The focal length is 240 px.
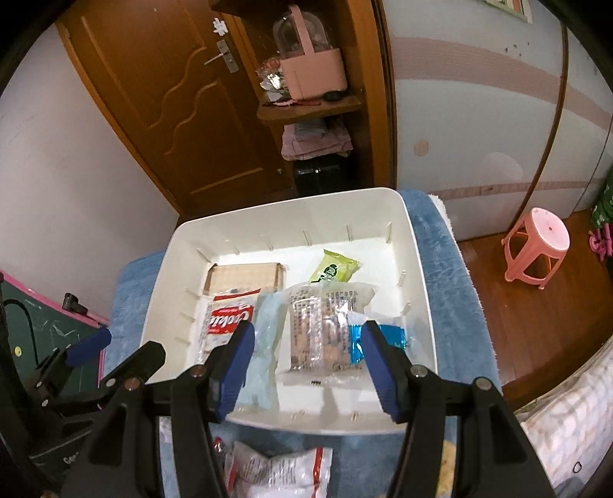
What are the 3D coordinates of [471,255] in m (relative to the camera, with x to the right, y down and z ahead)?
(0.802, -0.041, 0.937)

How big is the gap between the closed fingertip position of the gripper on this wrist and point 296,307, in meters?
0.12

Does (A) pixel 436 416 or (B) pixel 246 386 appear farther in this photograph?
(B) pixel 246 386

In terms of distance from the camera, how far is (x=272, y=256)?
34.5cm

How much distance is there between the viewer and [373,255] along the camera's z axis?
0.30 metres

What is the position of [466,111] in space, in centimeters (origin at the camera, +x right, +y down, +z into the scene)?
(45.0, -43.1, 43.9)

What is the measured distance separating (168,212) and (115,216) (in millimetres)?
481

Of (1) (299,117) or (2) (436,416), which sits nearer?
(2) (436,416)

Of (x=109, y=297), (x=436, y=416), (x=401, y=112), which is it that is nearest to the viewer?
(x=436, y=416)

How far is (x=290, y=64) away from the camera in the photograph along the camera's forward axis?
47.0 centimetres

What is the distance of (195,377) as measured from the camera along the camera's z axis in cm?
6.9

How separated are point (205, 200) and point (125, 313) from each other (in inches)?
49.15

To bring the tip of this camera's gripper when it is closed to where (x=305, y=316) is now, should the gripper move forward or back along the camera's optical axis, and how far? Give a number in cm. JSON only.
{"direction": "forward", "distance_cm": 11.0}

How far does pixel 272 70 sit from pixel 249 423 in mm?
1063

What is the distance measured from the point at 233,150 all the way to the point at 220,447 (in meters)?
1.33

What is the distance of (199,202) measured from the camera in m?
1.46

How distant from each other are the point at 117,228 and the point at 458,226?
169.5cm

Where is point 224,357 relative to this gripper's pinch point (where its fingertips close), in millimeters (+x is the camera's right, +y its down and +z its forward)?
(-34, 1, -46)

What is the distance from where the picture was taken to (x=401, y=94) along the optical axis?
430 millimetres

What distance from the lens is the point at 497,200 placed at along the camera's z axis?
739 mm

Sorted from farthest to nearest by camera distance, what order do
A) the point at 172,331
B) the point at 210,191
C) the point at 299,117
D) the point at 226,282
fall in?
the point at 210,191 > the point at 299,117 > the point at 226,282 > the point at 172,331

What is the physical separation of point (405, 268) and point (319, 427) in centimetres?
18.3

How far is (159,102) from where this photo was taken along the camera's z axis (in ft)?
2.69

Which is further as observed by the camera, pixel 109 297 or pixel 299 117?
pixel 109 297

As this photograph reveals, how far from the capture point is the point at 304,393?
9.25 inches

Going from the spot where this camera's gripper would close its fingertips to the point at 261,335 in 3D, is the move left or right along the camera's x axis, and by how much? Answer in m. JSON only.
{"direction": "left", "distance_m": 0.053}

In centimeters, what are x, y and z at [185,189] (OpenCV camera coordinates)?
(-81.3, -49.3, 135.6)
